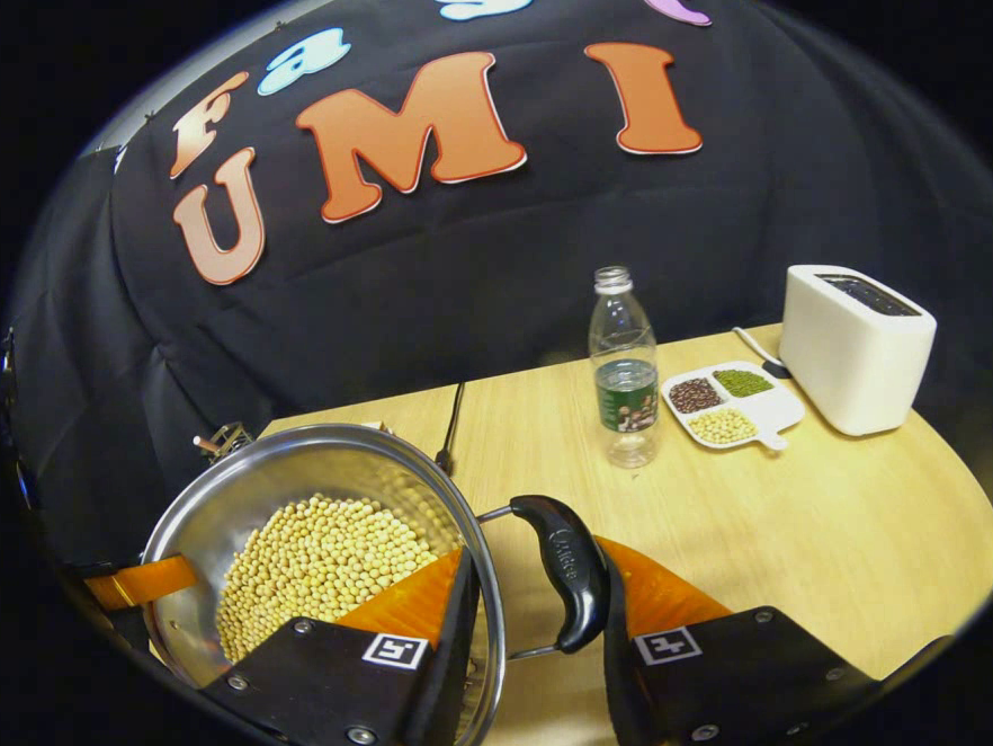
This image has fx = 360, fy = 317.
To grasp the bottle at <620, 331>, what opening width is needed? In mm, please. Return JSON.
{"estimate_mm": 57}
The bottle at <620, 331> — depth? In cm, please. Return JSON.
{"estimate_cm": 28.9}
